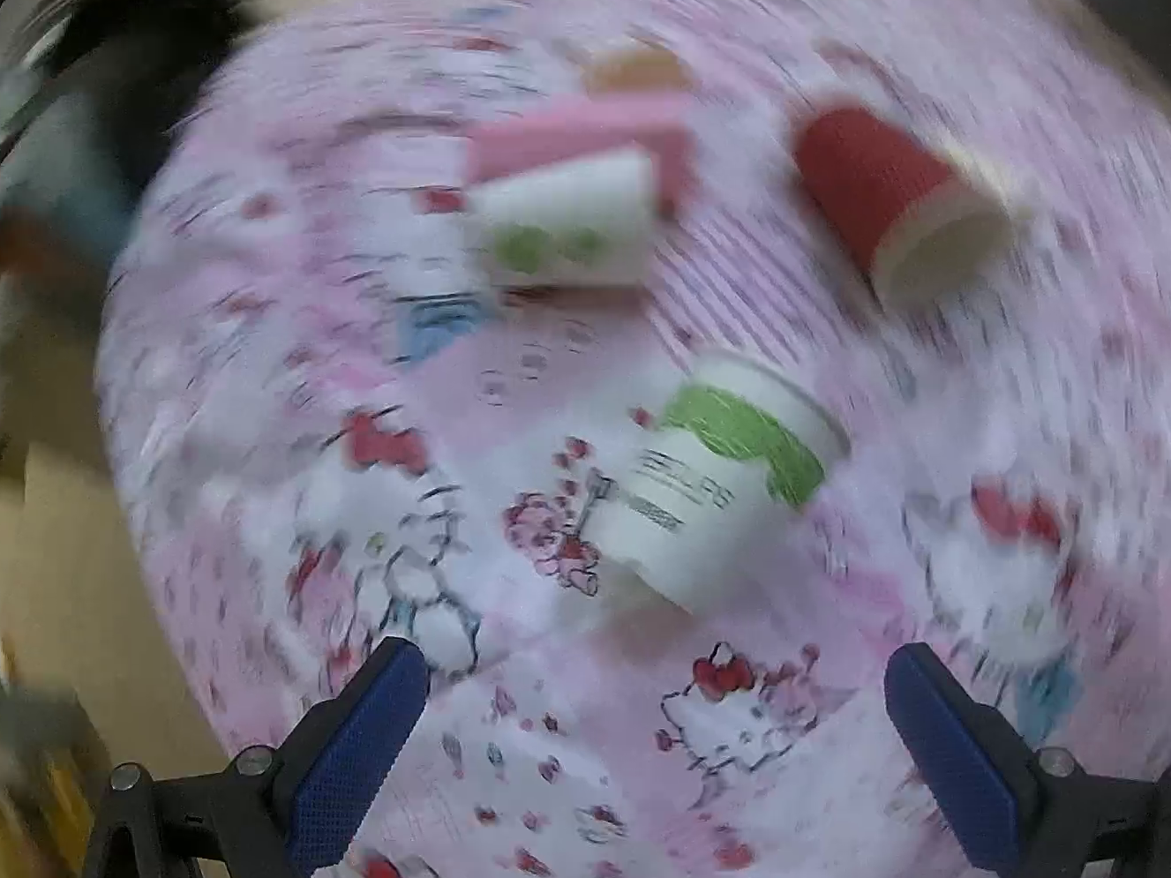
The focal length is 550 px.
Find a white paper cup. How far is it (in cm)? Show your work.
Location: (740, 451)
Edges: (645, 582), (792, 382)
Apparent size = √((792 − 645)² + (582 − 382)²) = 248 px
Physical size ≈ 8.2 cm
Distance from the camera = focal length × physical size ÷ apparent size = 550 × 8.2 ÷ 248 = 18.2 cm
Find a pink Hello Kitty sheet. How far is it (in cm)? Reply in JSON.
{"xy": [648, 817], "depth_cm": 18.7}
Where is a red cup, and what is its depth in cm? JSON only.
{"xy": [903, 212], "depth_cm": 20.3}
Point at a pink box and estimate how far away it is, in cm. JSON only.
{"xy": [564, 128], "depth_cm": 23.1}
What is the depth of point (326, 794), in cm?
6.3
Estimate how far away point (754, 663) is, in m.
0.212
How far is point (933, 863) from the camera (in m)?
0.170
